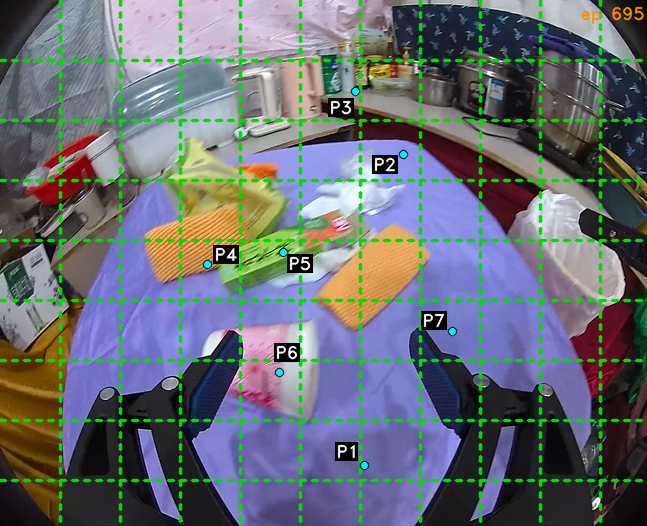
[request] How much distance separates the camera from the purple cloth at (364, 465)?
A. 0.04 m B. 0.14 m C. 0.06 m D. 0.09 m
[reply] B. 0.14 m
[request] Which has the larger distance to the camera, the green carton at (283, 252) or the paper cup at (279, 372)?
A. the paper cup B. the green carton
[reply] B. the green carton
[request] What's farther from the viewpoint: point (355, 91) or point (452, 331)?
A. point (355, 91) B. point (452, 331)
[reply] A. point (355, 91)
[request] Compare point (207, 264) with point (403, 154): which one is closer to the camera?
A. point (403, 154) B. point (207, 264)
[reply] B. point (207, 264)
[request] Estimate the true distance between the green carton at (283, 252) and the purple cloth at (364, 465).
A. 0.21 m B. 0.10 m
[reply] A. 0.21 m
